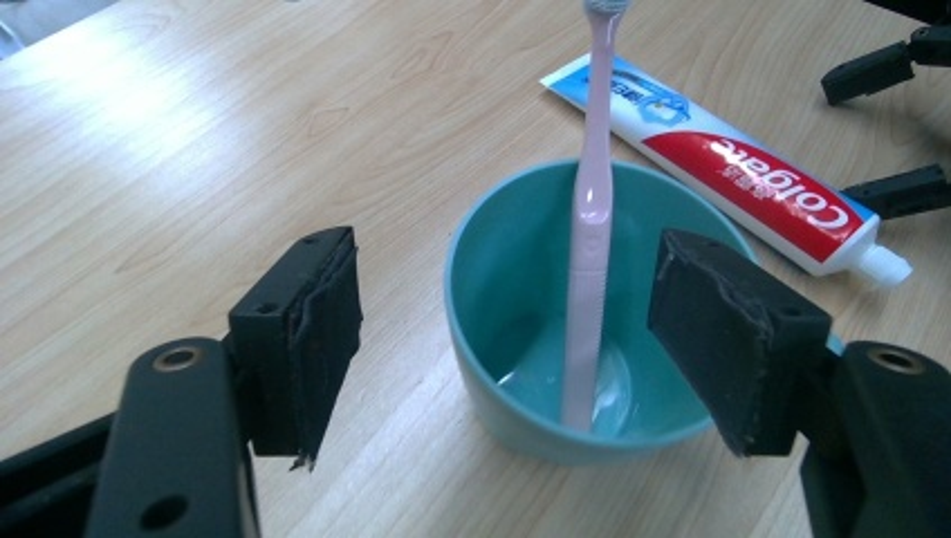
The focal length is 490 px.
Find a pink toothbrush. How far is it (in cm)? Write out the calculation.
Location: (588, 202)
Endpoints: (572, 213), (610, 216)
Apparent size = √((610 - 572)² + (216 - 213)²) = 38 px
Actual size ≈ 1.2 cm
Depth = focal length · actual size / apparent size = 490 · 1.2 / 38 = 15.5 cm
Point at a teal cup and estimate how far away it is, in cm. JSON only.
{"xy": [528, 429], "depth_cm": 12.3}
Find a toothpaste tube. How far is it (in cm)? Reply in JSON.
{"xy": [743, 169], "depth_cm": 24.3}
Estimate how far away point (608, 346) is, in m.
0.219
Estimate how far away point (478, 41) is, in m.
0.337
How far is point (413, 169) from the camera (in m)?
0.281
